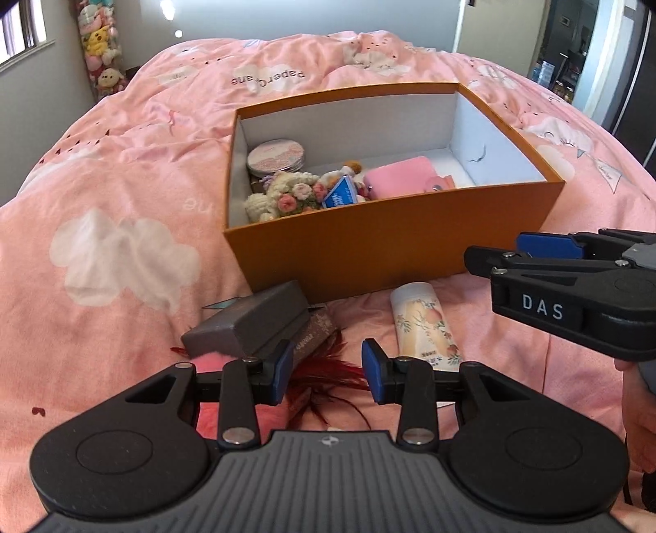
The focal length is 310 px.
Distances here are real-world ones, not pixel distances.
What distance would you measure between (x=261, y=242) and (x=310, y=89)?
512mm

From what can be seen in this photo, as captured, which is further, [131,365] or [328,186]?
[328,186]

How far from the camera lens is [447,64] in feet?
2.693

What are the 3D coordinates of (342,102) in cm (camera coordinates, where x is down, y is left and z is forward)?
(-21.4, -1.7, 33.7)

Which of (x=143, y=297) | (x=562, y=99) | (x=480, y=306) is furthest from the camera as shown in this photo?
(x=562, y=99)

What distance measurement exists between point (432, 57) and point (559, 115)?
0.514 metres

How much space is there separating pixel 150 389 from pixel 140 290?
0.171 meters

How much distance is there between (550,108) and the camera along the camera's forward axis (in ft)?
2.170

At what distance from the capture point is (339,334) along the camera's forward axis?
0.269 m

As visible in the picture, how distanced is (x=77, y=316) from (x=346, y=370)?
21.6 centimetres

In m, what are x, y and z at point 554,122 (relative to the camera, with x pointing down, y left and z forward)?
(-0.362, -0.537, 0.512)

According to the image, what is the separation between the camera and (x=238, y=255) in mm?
221

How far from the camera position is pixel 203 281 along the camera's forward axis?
0.829ft

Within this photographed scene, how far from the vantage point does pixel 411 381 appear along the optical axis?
0.280ft

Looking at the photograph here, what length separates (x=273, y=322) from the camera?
213 mm

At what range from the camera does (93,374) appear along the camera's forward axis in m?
0.158

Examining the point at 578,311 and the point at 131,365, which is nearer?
the point at 578,311

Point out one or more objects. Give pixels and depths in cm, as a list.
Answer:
- pink wallet [404,178]: 29.8 cm
- pink duvet [115,230]: 23.3 cm
- blue box [340,195]: 26.9 cm
- round tin [276,158]: 33.8 cm
- grey case [250,324]: 19.7 cm
- orange box [394,246]: 24.4 cm
